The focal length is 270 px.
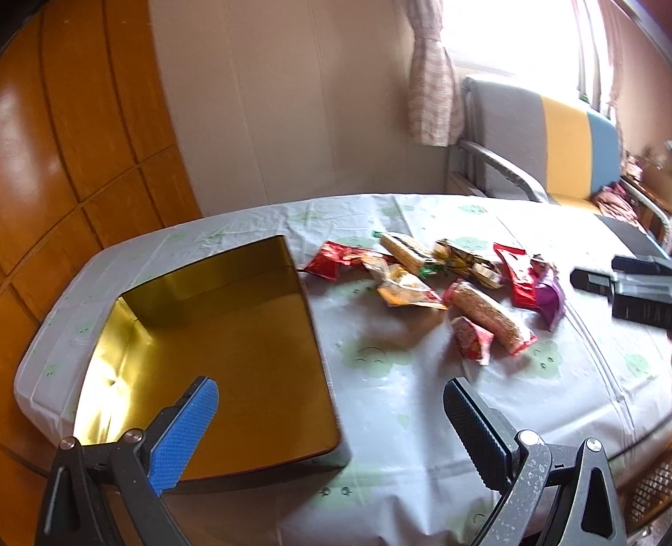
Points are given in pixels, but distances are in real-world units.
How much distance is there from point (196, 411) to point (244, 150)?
1436 millimetres

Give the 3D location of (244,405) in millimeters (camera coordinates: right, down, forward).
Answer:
(-83, 118, 214)

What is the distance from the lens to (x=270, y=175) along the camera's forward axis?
135.6 cm

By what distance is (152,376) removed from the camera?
24.6 centimetres

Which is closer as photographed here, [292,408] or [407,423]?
[407,423]

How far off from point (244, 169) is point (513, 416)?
1.49 meters

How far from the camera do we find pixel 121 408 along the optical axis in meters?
0.21

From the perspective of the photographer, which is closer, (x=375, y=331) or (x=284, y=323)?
(x=375, y=331)

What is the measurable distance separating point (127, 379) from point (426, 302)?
364mm

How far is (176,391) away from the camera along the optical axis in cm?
22.9

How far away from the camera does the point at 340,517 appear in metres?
0.13

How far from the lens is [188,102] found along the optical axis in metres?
1.05

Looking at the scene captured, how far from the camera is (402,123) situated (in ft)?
3.85

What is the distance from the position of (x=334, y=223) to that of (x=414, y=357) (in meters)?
0.28

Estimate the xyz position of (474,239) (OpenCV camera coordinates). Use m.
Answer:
(0.215, -0.057, 0.381)

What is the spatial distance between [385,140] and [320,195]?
458 mm

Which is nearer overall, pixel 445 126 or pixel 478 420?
pixel 478 420

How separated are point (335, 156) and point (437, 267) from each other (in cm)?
116.2

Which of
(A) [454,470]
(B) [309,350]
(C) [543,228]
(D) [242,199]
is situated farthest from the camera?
(D) [242,199]

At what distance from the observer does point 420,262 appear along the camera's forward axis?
28.9 centimetres

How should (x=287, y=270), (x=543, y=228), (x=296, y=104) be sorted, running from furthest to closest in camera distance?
(x=296, y=104) → (x=543, y=228) → (x=287, y=270)

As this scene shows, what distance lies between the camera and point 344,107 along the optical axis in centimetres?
114.1

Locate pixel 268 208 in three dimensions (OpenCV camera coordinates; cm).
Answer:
(-13.8, -13.5, 54.2)
